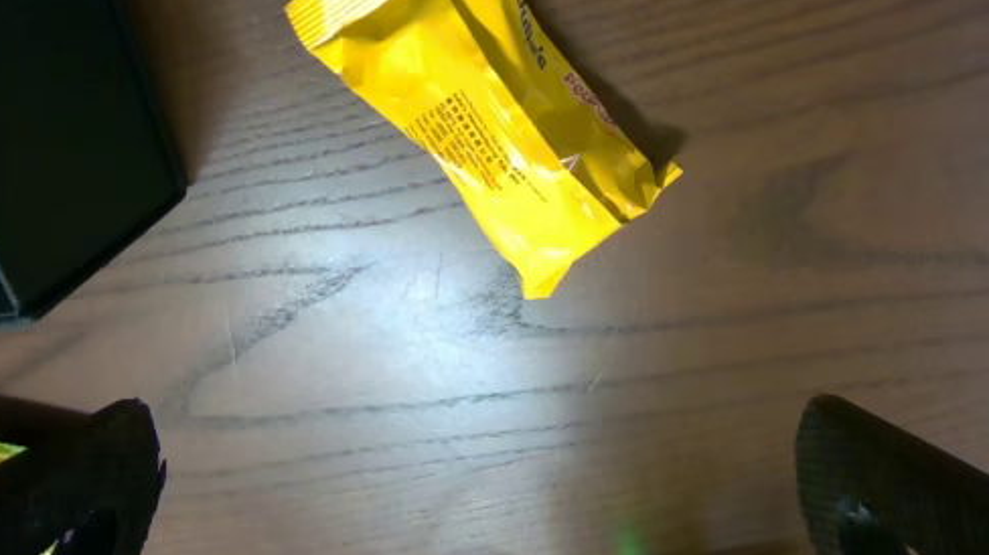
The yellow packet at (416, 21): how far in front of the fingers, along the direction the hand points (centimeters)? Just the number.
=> 10.4
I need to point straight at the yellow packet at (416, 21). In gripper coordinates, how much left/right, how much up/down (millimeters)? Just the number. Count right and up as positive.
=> -14, 44
